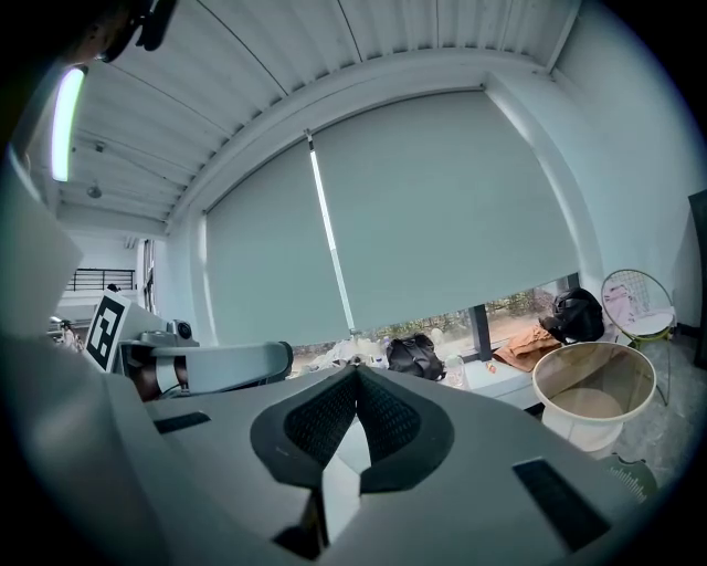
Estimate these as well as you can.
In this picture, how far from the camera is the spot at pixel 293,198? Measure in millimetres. 1247 mm
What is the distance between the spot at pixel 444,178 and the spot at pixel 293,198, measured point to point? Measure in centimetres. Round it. 116 cm
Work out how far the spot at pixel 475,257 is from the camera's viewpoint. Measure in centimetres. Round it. 89 cm
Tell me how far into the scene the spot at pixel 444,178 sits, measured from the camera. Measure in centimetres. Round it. 93 cm
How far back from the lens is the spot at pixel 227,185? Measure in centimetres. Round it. 145 cm
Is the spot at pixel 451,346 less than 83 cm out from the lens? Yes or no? No
